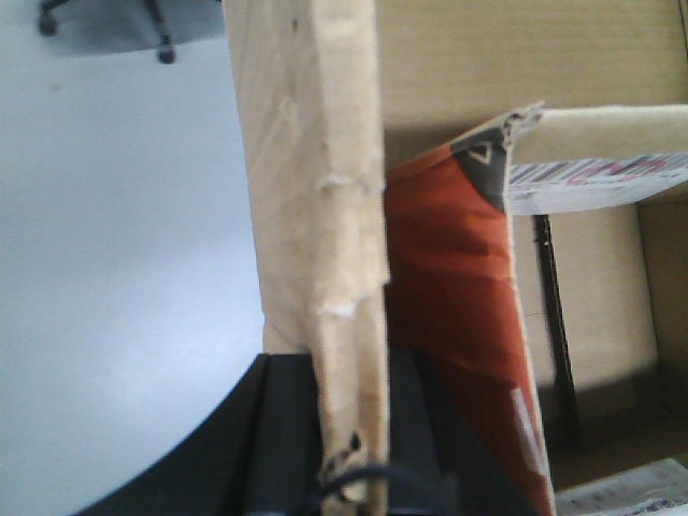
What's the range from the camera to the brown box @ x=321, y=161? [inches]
3.6 inches
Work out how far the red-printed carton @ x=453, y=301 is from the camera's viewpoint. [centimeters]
13.0 centimeters
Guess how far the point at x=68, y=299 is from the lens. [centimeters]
118.5 centimeters
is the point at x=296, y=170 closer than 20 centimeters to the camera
yep
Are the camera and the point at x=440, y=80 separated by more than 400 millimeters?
nope
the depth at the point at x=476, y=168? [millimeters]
132 millimeters
